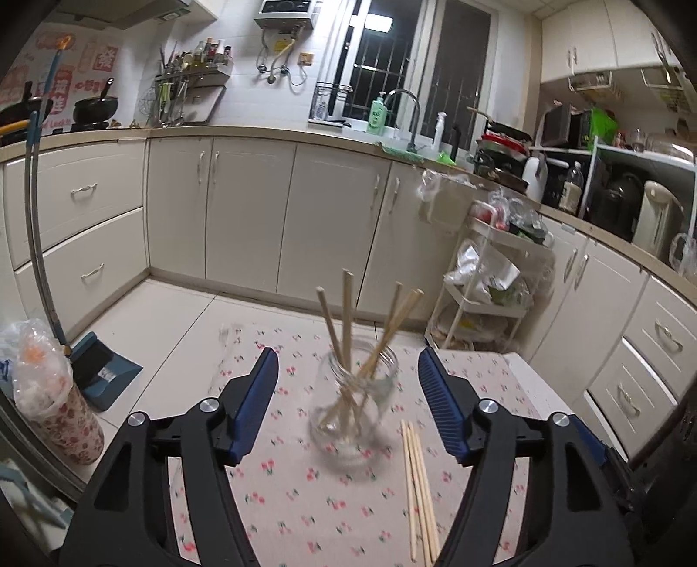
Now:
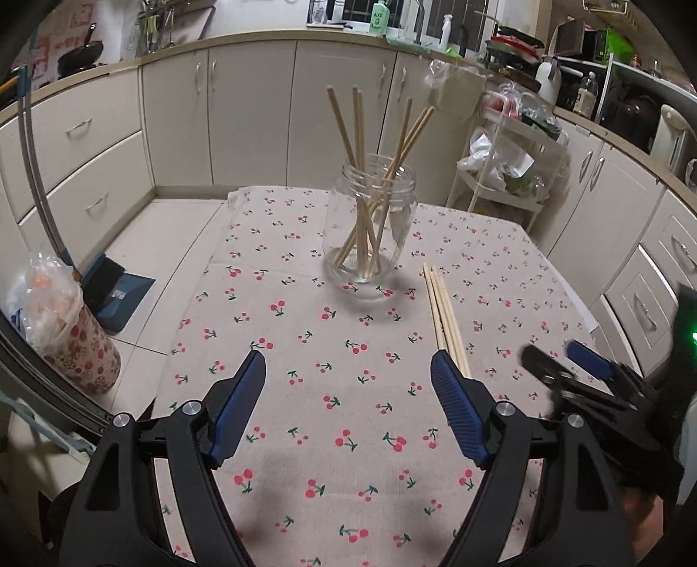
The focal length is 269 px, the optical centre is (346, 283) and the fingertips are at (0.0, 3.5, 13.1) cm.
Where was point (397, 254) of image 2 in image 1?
[377, 418]
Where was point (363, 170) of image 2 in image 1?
[348, 368]
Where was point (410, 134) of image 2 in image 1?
[397, 316]
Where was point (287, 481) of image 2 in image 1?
out of view
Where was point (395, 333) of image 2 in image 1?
[370, 490]
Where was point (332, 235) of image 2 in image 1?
[317, 394]
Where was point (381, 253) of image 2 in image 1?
[363, 414]
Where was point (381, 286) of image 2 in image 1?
[361, 447]
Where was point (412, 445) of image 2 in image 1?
out of view
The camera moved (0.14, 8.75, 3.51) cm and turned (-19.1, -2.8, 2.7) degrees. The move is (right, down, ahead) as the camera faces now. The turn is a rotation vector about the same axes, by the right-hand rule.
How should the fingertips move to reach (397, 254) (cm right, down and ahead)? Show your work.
Same point in image 1: (377, 418)
Lens distortion: too large to triangulate
Estimated depth ≈ 25.8 cm
Right of the camera = (x - centre x) * depth / focal length = (397 - 346) * 25.8 / 269 = 4.9 cm
Down from the camera = (y - centre y) * depth / focal length = (254 - 283) * 25.8 / 269 = -2.8 cm
From the fingertips = (right, down, depth) - fingertips = (4.9, -2.8, 25.8) - (0.0, 3.5, 13.1) = (4.9, -6.3, 12.7) cm
If I closed now, would that point be between the fingertips? no
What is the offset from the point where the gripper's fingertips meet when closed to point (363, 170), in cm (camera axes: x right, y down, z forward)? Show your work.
Same point in image 1: (348, 368)
Lens distortion: too large to triangulate
Estimated depth ≈ 23.6 cm
Right of the camera ≈ 1.6 cm
Down from the camera ≈ -10.6 cm
From the fingertips = (right, down, depth) - fingertips = (1.6, -10.6, 23.6) - (0.0, 3.5, 13.1) = (1.6, -14.1, 10.5) cm
If I closed now, would that point be between the fingertips? no
